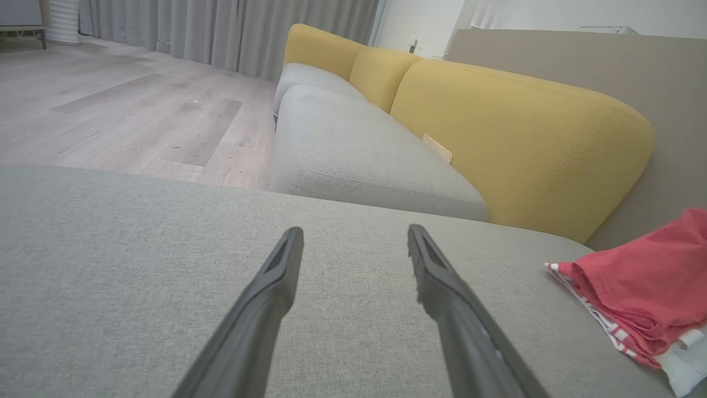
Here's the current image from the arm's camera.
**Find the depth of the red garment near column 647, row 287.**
318 mm

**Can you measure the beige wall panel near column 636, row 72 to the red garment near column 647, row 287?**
780 mm

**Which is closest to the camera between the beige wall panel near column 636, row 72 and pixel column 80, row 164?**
The beige wall panel near column 636, row 72

